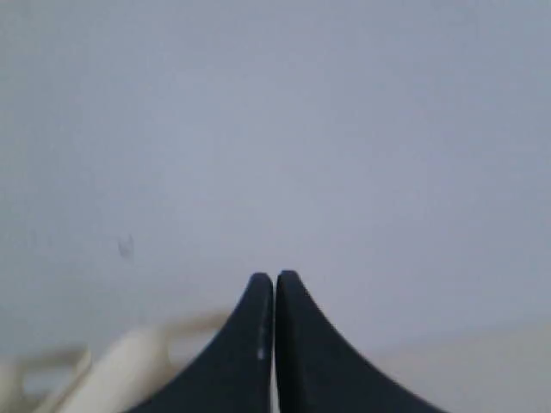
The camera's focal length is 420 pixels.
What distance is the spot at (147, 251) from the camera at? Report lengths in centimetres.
66.9
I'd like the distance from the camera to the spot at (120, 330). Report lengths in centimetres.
70.2
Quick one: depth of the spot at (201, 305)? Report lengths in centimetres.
68.4
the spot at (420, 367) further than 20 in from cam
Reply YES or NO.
YES
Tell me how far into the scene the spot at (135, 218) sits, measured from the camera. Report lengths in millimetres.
654
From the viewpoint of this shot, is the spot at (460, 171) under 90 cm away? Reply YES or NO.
YES
